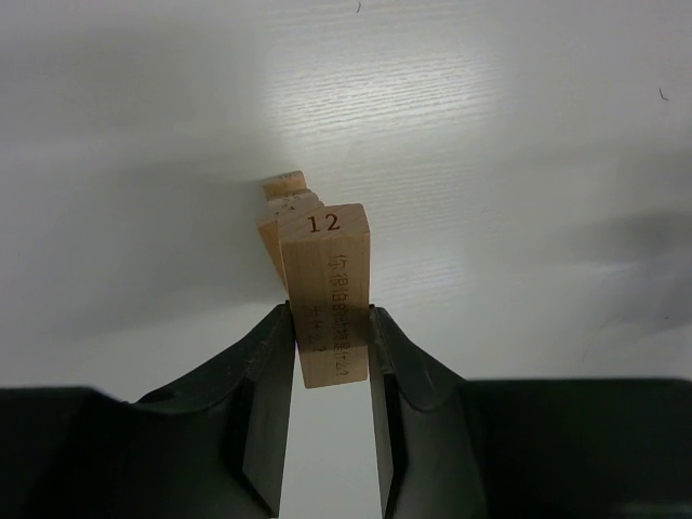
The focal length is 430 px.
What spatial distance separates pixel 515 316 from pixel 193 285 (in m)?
0.24

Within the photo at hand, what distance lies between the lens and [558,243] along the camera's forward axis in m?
0.32

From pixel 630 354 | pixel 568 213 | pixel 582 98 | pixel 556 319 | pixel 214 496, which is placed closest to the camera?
pixel 214 496

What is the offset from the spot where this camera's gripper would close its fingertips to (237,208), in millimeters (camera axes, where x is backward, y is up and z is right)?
(-105, 50, -61)

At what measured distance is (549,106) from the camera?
10.82 inches

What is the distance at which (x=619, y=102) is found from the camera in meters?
0.28

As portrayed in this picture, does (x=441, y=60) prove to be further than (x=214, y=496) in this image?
Yes

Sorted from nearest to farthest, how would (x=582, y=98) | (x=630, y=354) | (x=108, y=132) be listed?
1. (x=108, y=132)
2. (x=582, y=98)
3. (x=630, y=354)

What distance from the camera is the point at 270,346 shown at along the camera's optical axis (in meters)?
0.10

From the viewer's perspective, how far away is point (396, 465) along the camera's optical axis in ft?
0.19

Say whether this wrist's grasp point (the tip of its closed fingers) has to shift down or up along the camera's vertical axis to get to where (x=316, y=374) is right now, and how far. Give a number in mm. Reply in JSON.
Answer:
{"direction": "down", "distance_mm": 23}

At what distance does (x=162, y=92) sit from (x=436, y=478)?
237 millimetres

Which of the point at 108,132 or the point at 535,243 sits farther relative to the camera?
the point at 535,243

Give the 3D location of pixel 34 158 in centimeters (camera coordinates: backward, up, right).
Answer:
(-22.1, 5.4, -16.7)

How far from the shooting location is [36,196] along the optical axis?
0.747ft

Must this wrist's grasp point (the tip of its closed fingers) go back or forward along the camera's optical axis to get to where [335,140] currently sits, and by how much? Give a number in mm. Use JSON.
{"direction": "forward", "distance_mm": 104}

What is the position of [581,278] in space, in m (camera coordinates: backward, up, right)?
(-0.332, -0.014, 0.182)

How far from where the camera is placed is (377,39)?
0.24 meters

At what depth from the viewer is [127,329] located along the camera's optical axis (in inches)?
10.45

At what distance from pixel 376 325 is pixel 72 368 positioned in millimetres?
242

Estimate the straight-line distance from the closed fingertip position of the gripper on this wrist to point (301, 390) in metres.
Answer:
0.18

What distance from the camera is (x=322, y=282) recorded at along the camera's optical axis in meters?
0.13

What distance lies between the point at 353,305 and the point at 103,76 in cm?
18.6

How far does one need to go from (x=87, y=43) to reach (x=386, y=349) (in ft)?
0.72

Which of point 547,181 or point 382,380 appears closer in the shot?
point 382,380

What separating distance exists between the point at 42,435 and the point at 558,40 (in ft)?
1.03

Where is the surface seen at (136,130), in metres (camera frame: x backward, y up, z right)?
(-0.227, 0.070, -0.115)
